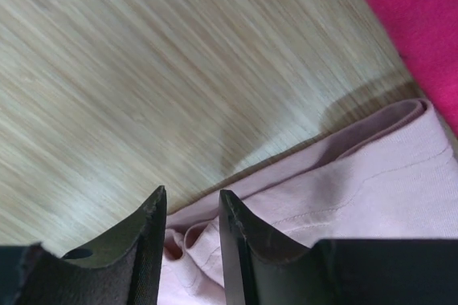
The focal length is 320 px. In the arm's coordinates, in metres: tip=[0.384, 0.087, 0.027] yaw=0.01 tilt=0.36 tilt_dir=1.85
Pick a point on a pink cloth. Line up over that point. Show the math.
Pink cloth: at (380, 179)
Where the gripper would land: (197, 178)
Gap right in the image ≈ 0.083 m
Gap up in the image ≈ 0.012 m
Image right, in the arm's axes = (cos(yaw), sin(yaw)) = (cos(0.01), sin(0.01)) = (1.000, 0.010)
Image up, in the arm's axes = (-sin(yaw), cos(yaw)) = (-0.010, 1.000)
Move = gap right × image right + gap up × image up = 0.083 × (1.000, 0.010) + 0.012 × (-0.010, 1.000) = (0.083, 0.013) m
Goal = tip + move = (0.384, 0.087) + (0.083, 0.013) = (0.467, 0.100) m
Distance to move = √(0.083² + 0.013²) = 0.084 m
Lined up to begin with (within 0.02 m)? 0.084 ≥ 0.02, so no
